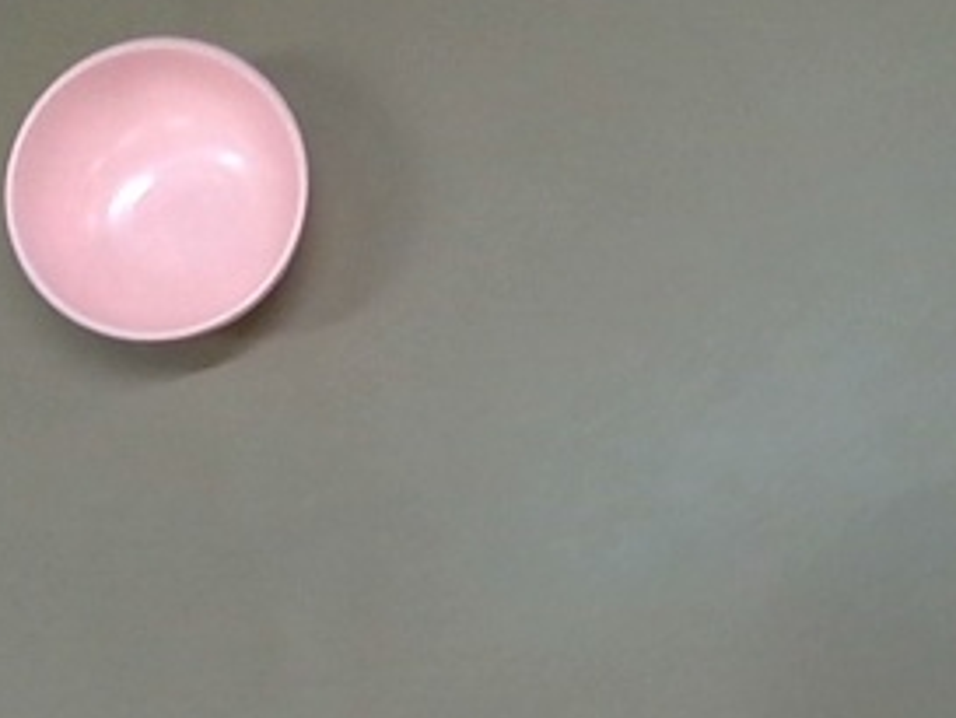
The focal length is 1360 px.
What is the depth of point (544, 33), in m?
0.631
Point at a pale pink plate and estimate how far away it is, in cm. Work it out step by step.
Pixel: (159, 155)
Opposite edges: (8, 189), (306, 189)
Span in pixels = 306 - 8 = 298 px
True span ≈ 13.4 cm
Depth = focal length · true span / span in pixels = 1360 · 13.4 / 298 = 61.2 cm
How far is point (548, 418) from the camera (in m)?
0.625
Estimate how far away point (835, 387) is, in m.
0.614
